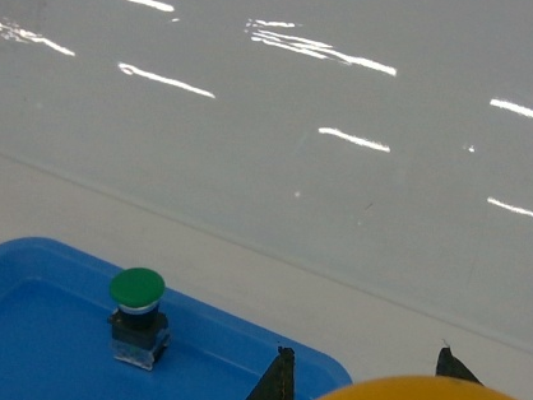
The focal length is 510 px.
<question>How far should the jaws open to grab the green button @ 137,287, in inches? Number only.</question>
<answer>1.4</answer>
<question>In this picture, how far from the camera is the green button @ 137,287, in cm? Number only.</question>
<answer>35.6</answer>
